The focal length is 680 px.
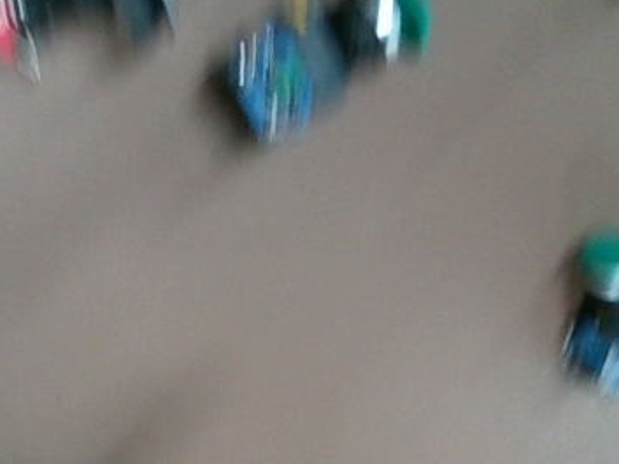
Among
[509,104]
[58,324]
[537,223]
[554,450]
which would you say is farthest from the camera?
[554,450]

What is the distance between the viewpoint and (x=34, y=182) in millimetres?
238

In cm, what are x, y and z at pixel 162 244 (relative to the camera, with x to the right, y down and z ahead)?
(-5.8, 0.5, 26.4)

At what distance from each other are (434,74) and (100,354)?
0.599 ft

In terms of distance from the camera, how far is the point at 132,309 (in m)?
0.27

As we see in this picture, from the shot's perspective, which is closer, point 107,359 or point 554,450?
point 107,359

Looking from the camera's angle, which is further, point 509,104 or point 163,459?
point 509,104

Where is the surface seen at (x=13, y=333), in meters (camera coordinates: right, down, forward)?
(-0.112, 0.038, 0.247)

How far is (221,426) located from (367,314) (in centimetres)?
8.3

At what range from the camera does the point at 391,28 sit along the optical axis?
0.823 ft

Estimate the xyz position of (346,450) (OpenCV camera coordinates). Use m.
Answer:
(0.017, 0.106, 0.329)

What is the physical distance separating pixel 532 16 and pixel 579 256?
0.13 m

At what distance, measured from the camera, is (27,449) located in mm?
260

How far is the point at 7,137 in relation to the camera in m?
0.23

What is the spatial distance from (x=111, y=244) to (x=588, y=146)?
0.23 meters

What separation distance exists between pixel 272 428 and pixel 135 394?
0.07 metres

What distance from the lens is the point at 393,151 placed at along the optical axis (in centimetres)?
29.8

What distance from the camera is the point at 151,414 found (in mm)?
280

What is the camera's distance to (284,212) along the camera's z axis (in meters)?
0.28

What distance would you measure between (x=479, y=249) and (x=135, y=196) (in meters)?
0.17

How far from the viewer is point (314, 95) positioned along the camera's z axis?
244 millimetres

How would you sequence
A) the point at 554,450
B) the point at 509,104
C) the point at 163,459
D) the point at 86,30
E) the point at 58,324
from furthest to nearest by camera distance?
the point at 554,450 → the point at 509,104 → the point at 163,459 → the point at 58,324 → the point at 86,30

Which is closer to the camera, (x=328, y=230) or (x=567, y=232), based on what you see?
(x=328, y=230)
